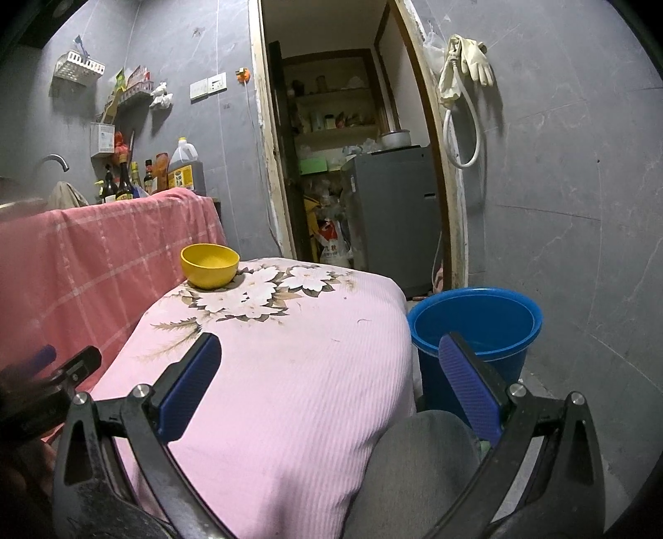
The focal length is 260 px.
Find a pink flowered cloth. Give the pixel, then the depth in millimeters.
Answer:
[281, 352], 298 millimeters

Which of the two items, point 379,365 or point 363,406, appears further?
point 379,365

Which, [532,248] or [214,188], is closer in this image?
[532,248]

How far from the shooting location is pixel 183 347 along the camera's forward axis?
1.019 ft

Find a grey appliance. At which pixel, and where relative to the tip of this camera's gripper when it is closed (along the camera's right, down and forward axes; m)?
[394, 207], offset (0.352, -0.332, 1.156)

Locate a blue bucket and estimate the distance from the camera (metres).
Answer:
(476, 328), 0.509 metres

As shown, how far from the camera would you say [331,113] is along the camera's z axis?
1980mm

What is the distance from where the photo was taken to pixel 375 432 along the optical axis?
0.192 meters

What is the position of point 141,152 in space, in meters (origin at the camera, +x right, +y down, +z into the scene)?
(-0.840, -0.504, 0.842)

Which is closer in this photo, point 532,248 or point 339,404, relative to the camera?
point 339,404

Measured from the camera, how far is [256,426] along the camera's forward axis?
0.597 ft

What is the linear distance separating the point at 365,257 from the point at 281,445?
1.290 metres

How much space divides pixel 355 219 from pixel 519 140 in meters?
1.039

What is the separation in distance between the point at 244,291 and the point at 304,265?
158 mm

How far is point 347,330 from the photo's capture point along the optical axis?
1.146ft

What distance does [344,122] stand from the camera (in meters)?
1.991

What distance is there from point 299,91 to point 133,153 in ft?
5.315

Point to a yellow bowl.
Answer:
[210,264]

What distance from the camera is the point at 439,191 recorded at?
3.329 feet

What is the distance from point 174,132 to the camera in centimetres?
83.1

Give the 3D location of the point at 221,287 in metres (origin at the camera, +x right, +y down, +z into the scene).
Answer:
(-0.233, 0.051, 0.526)
